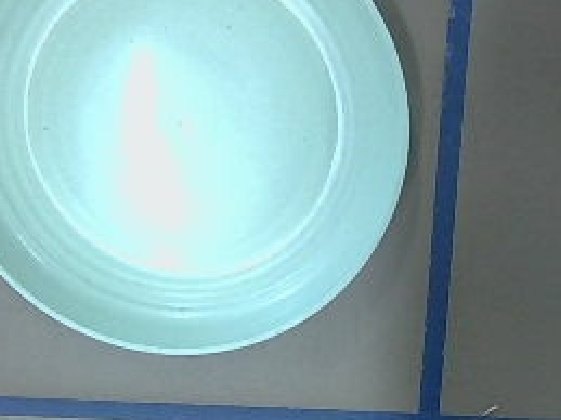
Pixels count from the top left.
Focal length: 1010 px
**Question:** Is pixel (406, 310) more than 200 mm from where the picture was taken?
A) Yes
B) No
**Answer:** A)

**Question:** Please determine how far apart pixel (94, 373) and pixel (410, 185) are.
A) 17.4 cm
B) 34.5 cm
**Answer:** A)

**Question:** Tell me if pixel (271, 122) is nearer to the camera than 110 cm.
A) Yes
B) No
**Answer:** A)

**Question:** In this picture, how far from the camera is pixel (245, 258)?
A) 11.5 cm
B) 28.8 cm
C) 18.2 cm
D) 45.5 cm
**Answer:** D)

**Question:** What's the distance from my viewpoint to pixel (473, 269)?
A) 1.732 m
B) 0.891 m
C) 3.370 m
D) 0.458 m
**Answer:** D)

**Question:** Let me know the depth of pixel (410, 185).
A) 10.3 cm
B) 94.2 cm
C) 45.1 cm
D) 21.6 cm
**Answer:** C)

